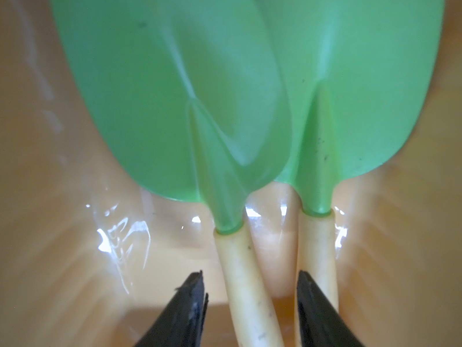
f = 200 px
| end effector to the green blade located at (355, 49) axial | 0.6in |
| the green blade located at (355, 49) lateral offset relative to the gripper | 1.4in right |
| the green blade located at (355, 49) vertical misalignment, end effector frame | 3.7in up |
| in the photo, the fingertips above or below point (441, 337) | above |
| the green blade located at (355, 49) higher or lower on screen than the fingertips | higher |
